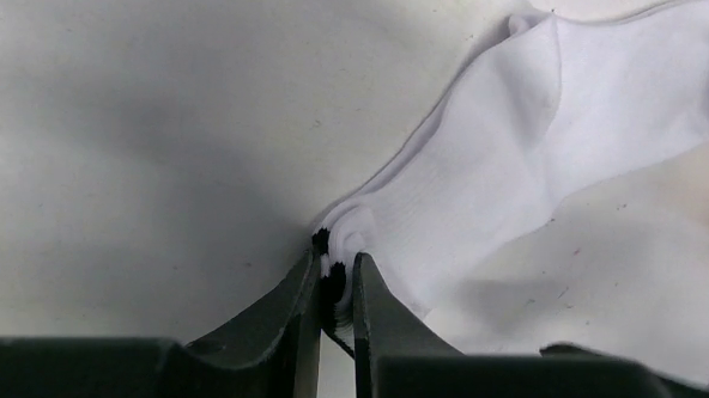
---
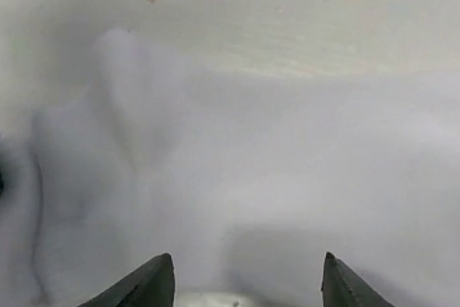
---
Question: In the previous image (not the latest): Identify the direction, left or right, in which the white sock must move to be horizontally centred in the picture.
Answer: Left

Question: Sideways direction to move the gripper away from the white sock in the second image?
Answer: Left

